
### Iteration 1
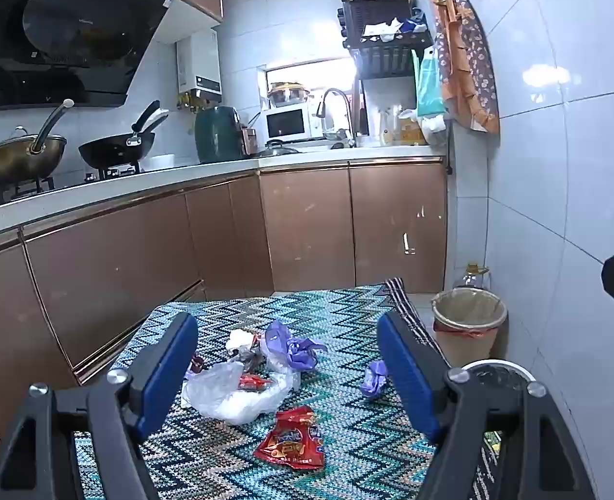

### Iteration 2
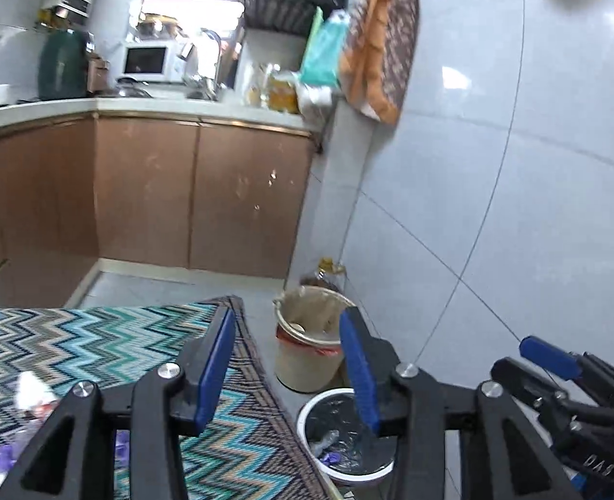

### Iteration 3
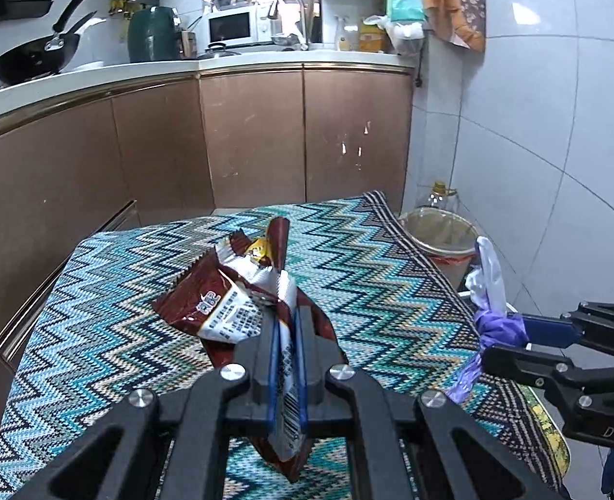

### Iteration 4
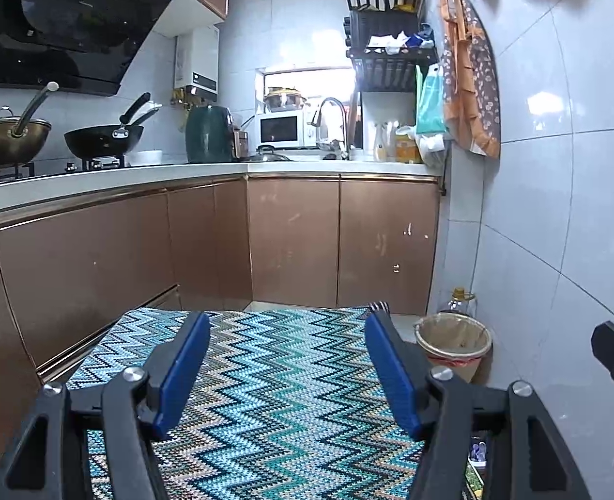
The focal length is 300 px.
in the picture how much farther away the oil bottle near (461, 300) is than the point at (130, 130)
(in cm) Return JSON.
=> {"value_cm": 20}
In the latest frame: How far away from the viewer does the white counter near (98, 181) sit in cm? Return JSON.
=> {"value_cm": 55}
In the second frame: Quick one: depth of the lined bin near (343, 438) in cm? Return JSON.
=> {"value_cm": 66}
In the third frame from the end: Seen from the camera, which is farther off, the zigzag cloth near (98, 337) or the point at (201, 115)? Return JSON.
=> {"value": "point at (201, 115)"}
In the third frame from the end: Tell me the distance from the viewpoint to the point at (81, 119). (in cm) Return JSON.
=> {"value_cm": 76}
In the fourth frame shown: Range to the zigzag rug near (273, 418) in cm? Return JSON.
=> {"value_cm": 36}
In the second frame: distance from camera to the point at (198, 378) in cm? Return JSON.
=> {"value_cm": 7}
